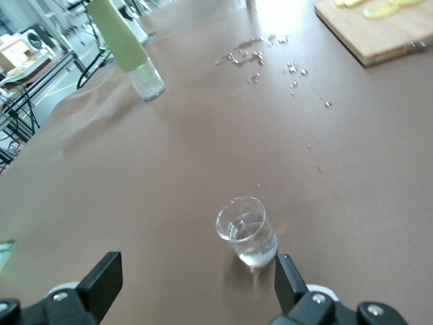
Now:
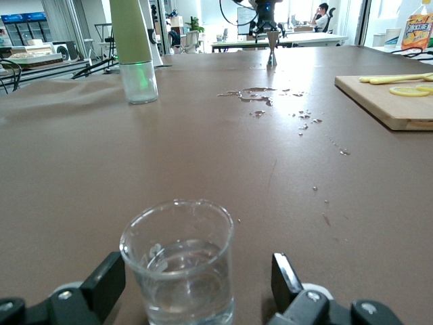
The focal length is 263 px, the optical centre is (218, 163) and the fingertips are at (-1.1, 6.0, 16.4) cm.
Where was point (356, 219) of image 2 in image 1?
[338, 164]
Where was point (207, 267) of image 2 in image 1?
[259, 230]
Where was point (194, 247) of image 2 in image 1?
[247, 216]
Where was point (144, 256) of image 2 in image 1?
[226, 231]
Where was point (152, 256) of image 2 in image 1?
[230, 229]
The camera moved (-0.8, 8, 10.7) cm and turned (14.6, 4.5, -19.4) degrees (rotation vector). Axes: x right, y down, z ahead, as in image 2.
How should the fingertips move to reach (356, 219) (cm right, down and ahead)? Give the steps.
Same point in image 1: (338, 164)
Lens distortion: small
With the camera's turn undone = (338, 164) rotated by (-14.6, -4.5, 19.4) degrees = (301, 268)
Parallax in x = 301 - 356 = -55 px
Pixels from centre = 301 - 218 = 83 px
Depth = (focal length · move right - pixels from centre · move ahead) / parallax = (263 · (-0.8) - 83 · 10.7) / (-55) = (-210.4 - 888.1) / (-55) = -1098.5 / (-55) = 20.0 cm
Right of the camera = (x - centre x) · depth / focal length = (356 - 218) · 20.0 / 263 = 10.5 cm
Down from the camera = (y - centre y) · depth / focal length = (219 - 163) · 20.0 / 263 = 4.3 cm
From the fingertips = (right, down, depth) - fingertips = (10.5, 4.3, 20.0) - (-1.1, 6.0, 16.4) = (11.6, -1.7, 3.6) cm
Between the fingers? no
